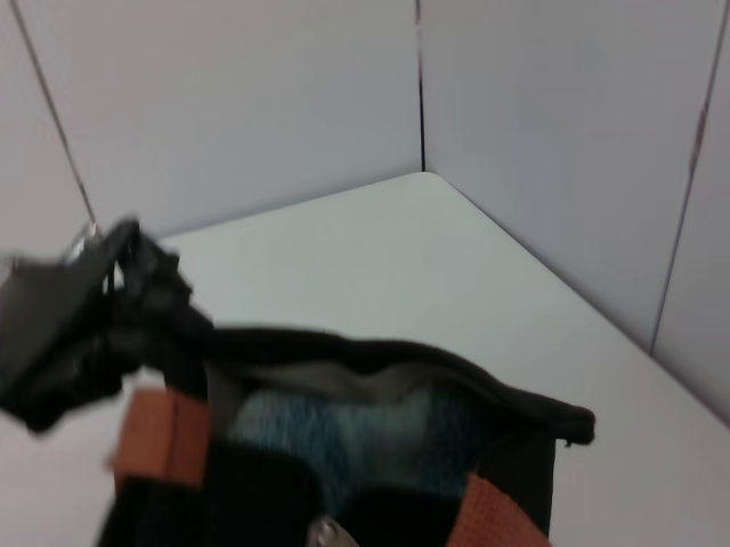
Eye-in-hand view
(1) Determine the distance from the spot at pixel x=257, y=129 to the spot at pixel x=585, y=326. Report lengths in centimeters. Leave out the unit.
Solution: 41.4
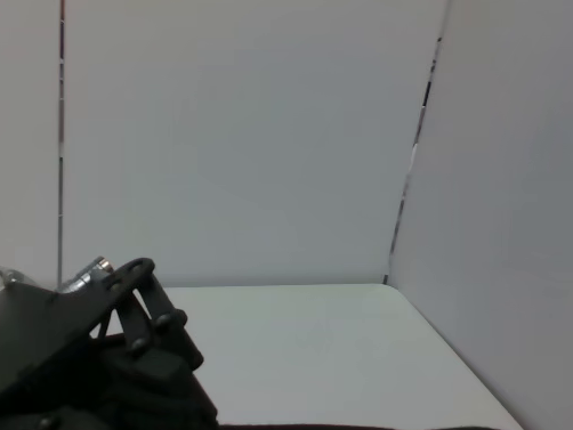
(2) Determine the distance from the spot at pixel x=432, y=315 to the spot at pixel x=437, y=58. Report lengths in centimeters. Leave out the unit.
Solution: 29.2
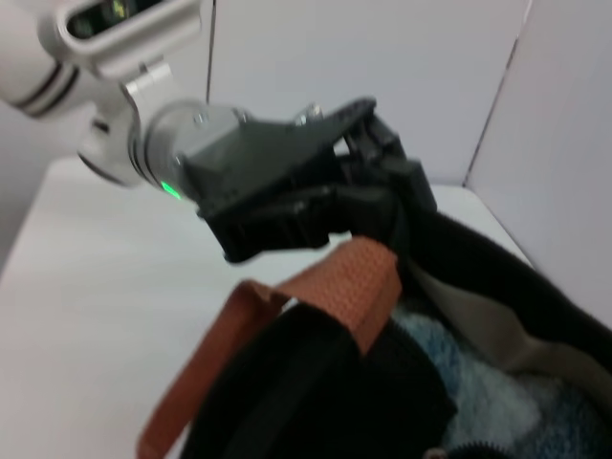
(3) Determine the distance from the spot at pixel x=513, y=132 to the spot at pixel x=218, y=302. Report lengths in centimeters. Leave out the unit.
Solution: 47.0
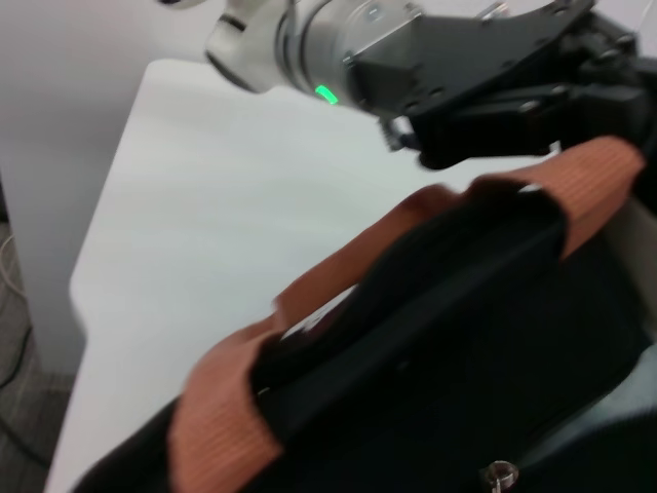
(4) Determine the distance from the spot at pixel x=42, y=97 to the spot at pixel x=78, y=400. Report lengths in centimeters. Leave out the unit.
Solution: 50.4
